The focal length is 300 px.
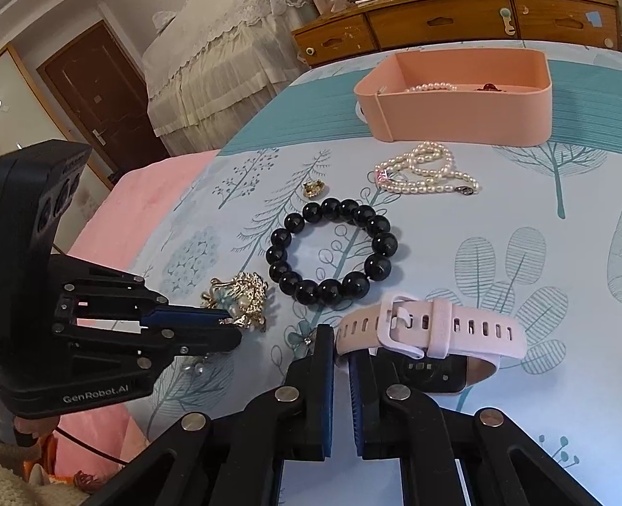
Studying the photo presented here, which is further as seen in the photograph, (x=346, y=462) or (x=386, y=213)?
(x=386, y=213)

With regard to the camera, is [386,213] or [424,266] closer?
[424,266]

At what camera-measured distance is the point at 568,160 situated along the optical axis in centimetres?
14.9

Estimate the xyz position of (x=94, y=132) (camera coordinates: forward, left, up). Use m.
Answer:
(2.365, 2.302, 1.267)

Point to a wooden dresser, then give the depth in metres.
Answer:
[457,22], 0.645 metres

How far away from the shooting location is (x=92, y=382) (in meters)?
0.085

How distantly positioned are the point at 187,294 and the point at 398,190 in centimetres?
19.6

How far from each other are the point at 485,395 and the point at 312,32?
125.1cm

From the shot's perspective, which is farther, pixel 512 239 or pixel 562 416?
pixel 512 239

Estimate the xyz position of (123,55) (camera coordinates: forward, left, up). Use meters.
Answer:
(2.285, 2.115, 2.158)

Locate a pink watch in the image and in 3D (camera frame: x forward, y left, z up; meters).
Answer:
(432, 332), at (0.088, -0.038, -0.025)

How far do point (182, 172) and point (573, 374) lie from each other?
1.081 metres

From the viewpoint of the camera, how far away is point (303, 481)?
113mm

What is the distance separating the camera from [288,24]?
1075 mm

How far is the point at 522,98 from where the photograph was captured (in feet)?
0.484

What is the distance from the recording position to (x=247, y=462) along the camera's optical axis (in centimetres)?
5.4

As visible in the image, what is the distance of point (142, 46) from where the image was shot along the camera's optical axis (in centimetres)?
220.8

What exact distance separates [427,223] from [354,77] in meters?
0.361

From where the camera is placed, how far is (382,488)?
97 millimetres
